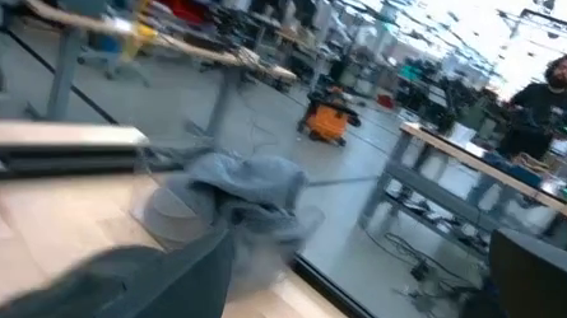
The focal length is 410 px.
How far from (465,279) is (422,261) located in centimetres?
32.0

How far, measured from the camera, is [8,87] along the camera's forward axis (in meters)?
2.836

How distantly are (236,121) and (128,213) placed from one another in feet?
11.348

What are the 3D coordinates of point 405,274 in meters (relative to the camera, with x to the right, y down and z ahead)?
(0.815, 0.766, 2.607)

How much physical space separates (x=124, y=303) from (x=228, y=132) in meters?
3.641

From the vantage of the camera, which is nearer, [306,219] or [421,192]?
[306,219]

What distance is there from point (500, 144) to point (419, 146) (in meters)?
0.548

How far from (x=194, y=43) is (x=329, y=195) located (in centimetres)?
156.5

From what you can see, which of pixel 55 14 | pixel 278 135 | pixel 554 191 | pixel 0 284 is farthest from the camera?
pixel 278 135

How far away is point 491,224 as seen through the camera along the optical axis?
2.477 metres

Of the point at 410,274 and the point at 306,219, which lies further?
the point at 410,274

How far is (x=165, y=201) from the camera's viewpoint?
0.545 metres

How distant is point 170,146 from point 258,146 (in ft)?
9.670

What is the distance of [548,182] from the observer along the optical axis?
2.464 meters

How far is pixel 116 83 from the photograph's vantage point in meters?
3.808

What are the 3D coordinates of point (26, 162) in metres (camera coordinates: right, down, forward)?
(-0.359, 0.005, 0.595)

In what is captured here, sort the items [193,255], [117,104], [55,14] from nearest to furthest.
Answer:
[193,255]
[55,14]
[117,104]

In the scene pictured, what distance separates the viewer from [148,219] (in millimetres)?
582

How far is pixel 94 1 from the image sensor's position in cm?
213.2

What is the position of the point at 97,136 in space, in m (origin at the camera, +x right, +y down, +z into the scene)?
(-0.341, -0.040, 0.779)

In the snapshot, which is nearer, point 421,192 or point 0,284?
point 0,284

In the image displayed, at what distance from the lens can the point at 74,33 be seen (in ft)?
7.708

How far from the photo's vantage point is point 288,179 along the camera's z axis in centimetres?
52.0
